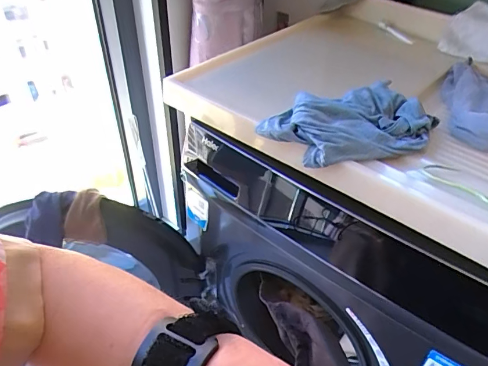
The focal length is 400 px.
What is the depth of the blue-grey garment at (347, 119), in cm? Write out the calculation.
Edges: (259, 134), (424, 109)
Real size ≈ 22.8 cm
Size in the image = sqrt((424 - 259)^2 + (134 - 109)^2) = 167 px
Distance = focal length * real size / size in the image = 400 * 22.8 / 167 = 54.6 cm
